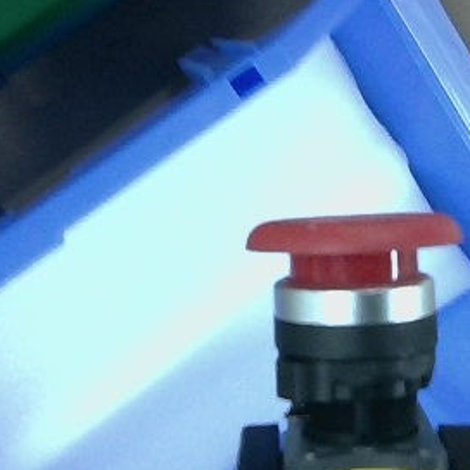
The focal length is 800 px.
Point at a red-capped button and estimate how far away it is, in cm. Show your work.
Pixel: (339, 253)
Opposite edges: (353, 217), (357, 288)
Span in the image = √((357 − 353)² + (288 − 217)²) = 71 px
Physical span ≈ 1.3 cm
Distance = focal length × physical span / span in the image = 800 × 1.3 / 71 = 14.6 cm
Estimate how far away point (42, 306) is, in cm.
38.5
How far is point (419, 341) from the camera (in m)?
0.14
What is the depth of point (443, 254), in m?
0.44
